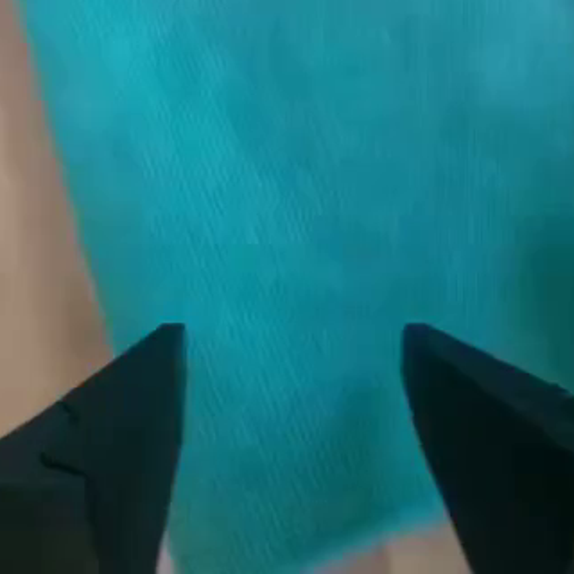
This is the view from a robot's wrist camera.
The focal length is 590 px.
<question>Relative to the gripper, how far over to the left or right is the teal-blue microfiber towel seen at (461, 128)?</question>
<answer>I need to move sideways to line up with the teal-blue microfiber towel seen at (461, 128), and the move is 3.6cm right.</answer>
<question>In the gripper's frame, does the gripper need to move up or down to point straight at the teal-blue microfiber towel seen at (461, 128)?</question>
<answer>In the gripper frame, pointing straight at the teal-blue microfiber towel seen at (461, 128) requires the gripper to move up.</answer>
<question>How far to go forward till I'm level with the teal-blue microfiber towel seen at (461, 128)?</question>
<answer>Measured along the approach axis, the fingertips are short of the teal-blue microfiber towel seen at (461, 128) by 3.4cm.</answer>
